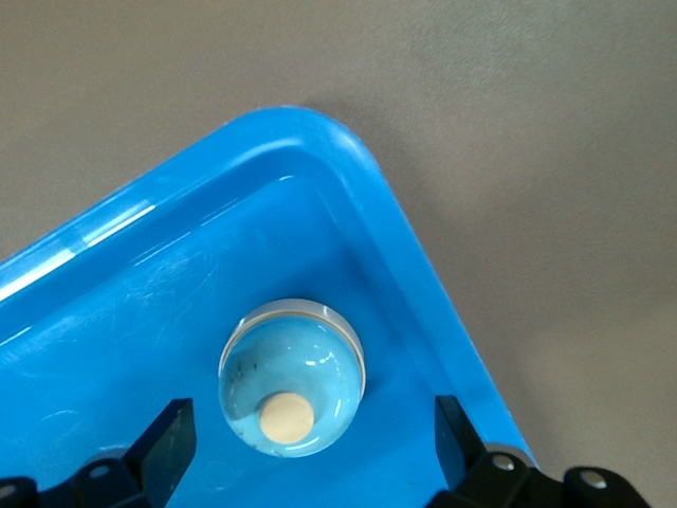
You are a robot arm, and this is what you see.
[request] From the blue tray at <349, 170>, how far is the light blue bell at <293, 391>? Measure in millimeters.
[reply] The distance is about 82 millimeters.
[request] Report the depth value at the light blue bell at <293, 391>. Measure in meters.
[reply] It's roughly 0.151 meters from the lens.
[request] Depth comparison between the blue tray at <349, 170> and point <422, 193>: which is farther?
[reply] It would be point <422, 193>.
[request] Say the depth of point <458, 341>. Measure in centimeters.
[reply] I'd say 15.6 centimeters.
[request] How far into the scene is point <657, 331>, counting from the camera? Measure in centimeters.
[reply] Point <657, 331> sits about 19.1 centimeters away.
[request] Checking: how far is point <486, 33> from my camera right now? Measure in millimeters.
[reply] I'd say 162 millimeters.
